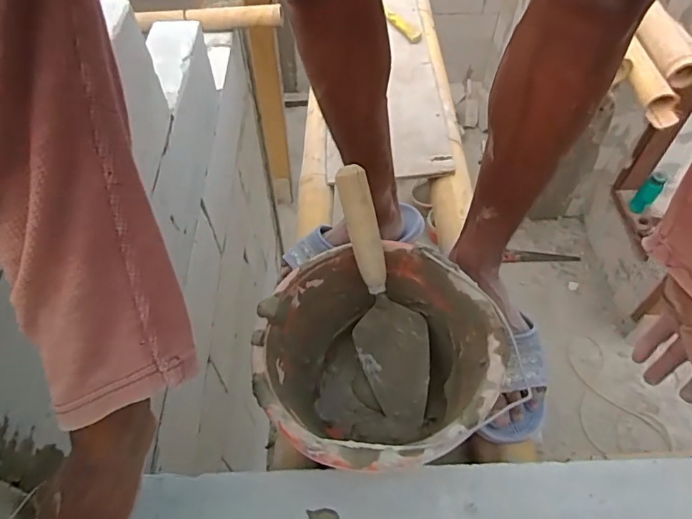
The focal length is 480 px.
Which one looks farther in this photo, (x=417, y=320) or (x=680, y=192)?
(x=417, y=320)

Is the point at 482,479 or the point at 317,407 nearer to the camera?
the point at 482,479

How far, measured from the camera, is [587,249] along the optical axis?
2613mm

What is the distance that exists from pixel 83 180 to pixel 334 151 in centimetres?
64.1

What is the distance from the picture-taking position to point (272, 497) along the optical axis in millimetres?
467

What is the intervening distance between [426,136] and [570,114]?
0.468 m

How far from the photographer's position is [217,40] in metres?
1.291

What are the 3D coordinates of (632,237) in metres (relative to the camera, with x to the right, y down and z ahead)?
(1.426, -0.109, 2.407)

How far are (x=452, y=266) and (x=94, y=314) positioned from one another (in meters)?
0.357

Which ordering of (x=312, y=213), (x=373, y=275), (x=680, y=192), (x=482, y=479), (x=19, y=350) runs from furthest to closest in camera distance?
1. (x=312, y=213)
2. (x=373, y=275)
3. (x=482, y=479)
4. (x=19, y=350)
5. (x=680, y=192)

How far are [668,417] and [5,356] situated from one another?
2.582 m

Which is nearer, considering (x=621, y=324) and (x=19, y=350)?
(x=19, y=350)

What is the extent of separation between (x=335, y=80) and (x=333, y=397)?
0.363m

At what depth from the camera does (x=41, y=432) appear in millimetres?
426

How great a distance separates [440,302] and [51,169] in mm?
413

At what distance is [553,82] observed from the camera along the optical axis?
1.263ft

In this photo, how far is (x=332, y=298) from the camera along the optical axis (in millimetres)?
587

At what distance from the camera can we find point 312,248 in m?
0.671

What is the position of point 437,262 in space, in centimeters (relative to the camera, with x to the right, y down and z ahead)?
(9.8, 0.3, 51.8)

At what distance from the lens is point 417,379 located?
559mm

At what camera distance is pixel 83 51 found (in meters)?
0.207

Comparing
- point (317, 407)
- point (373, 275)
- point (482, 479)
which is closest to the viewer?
point (482, 479)

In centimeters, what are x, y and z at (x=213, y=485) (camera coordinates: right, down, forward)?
(-12.7, 21.6, 46.3)
